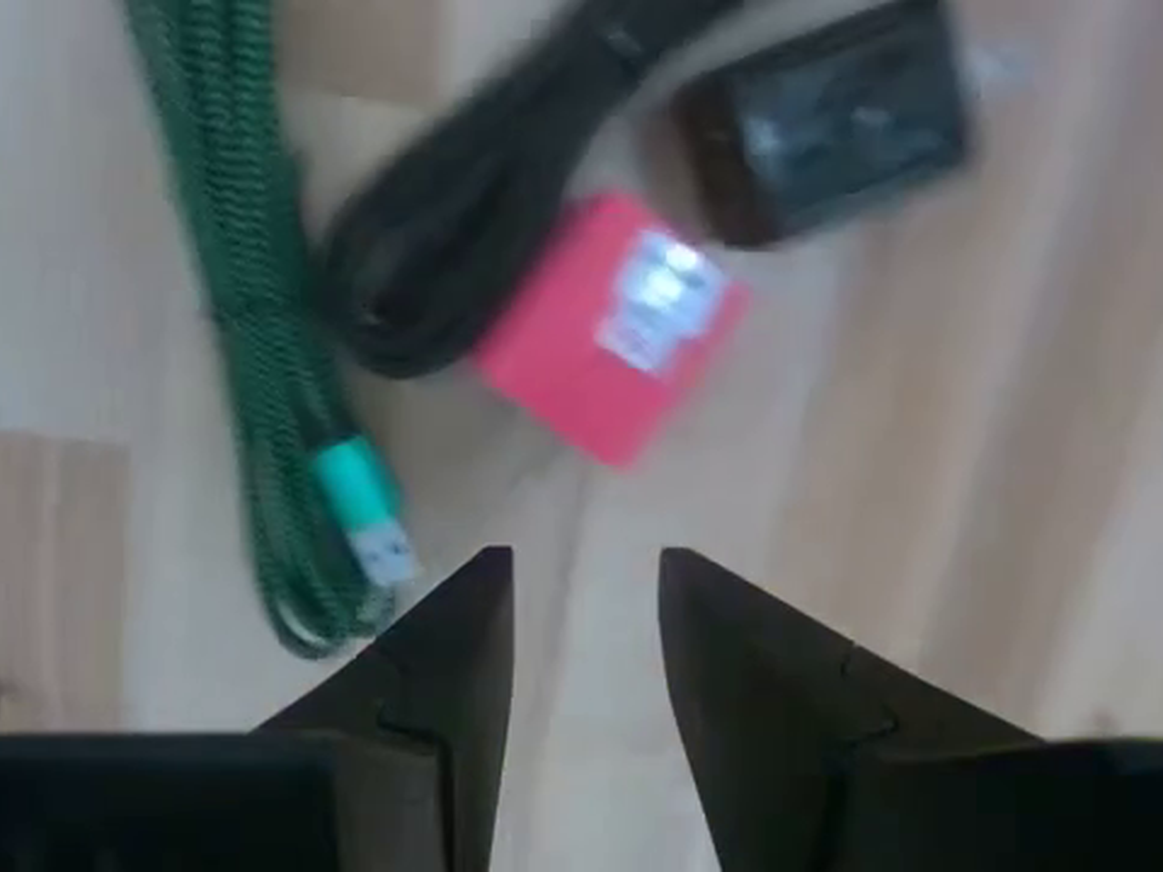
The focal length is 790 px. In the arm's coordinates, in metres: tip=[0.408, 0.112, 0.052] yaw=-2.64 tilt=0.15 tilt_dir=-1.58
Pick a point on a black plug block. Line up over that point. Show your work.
Black plug block: at (815, 122)
Spot straight below the gripper: (543, 460)
Error right in the picture ~ 0.040 m
Error up in the picture ~ 0.065 m
Picture right, in the arm's axes = (cos(yaw), sin(yaw)) = (cos(-2.64), sin(-2.64)) = (-0.877, -0.481)
Picture up, in the arm's axes = (-sin(yaw), cos(yaw)) = (0.481, -0.877)
Move = error right * picture right + error up * picture up = 0.040 * (-0.877, -0.481) + 0.065 * (0.481, -0.877) = (-0.004, -0.076) m
New position = tip + move = (0.408, 0.112) + (-0.004, -0.076) = (0.404, 0.036) m
Distance to move = sqrt((-0.004)**2 + (-0.076)**2) = 0.076 m
Lined up to begin with (within 0.02 m)? 0.076 >= 0.02, so no
